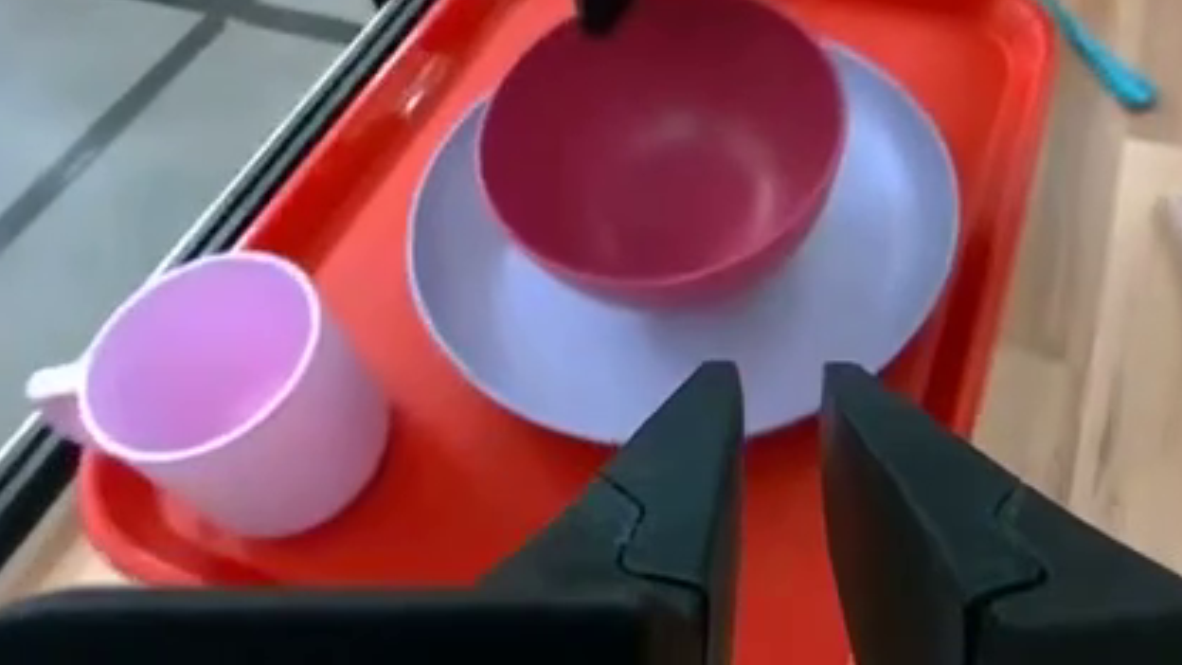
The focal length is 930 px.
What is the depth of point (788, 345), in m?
0.405
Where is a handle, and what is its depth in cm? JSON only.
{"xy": [55, 385], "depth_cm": 33.7}
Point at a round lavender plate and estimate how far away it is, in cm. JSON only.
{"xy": [578, 362], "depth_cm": 41.0}
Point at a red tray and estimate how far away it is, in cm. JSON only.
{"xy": [478, 481], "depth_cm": 38.6}
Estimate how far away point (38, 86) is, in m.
2.011
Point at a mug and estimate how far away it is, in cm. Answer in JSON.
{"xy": [220, 390], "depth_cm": 37.1}
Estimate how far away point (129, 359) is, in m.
0.338
